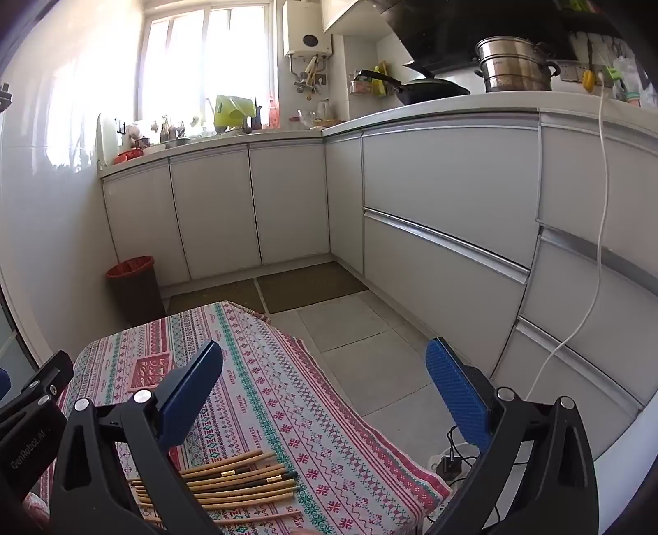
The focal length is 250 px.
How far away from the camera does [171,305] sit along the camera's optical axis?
1150 mm

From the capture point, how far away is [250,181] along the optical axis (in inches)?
45.78

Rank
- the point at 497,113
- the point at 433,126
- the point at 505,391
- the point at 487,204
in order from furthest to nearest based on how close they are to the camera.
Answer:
the point at 433,126 → the point at 487,204 → the point at 497,113 → the point at 505,391

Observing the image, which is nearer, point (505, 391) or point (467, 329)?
point (505, 391)

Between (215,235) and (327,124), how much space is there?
0.91 m

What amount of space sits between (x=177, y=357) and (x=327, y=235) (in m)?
1.11

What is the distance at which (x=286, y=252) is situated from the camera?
139.2 cm

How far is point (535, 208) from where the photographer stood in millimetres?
360

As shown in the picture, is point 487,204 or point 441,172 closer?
point 487,204

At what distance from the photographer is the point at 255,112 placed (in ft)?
4.35

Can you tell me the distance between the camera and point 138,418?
0.05 metres

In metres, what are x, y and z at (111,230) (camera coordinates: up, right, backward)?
(0.214, -1.093, -0.944)

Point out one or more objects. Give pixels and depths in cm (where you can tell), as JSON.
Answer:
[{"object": "holder", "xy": [150, 370], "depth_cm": 31.2}, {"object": "chopsticks", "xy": [230, 485]}]

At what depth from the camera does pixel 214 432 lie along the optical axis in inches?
12.04

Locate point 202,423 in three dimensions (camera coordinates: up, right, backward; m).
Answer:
(-0.242, -0.195, -0.319)

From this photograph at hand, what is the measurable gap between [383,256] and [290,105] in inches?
53.33

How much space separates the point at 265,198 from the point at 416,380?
105.8cm

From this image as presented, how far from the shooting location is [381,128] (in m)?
0.77
